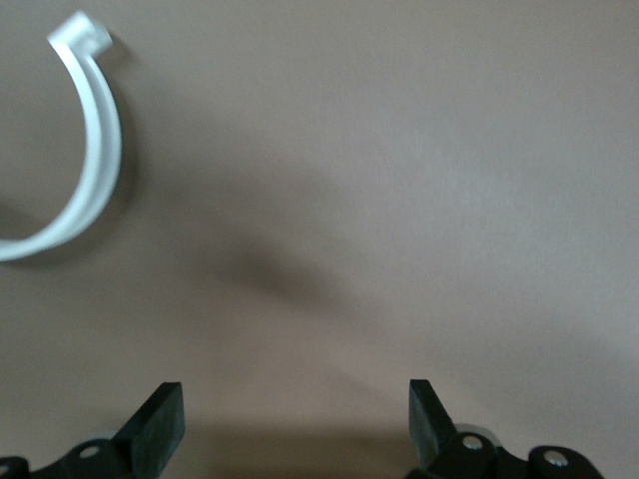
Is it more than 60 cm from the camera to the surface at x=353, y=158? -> Nope.
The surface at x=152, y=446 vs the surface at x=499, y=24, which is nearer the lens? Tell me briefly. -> The surface at x=152, y=446 is the nearer one.
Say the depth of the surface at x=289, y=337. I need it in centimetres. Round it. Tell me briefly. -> Close to 27 cm.
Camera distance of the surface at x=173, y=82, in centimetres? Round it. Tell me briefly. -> 24 cm, roughly.
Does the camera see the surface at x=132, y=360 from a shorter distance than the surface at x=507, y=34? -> Nope.
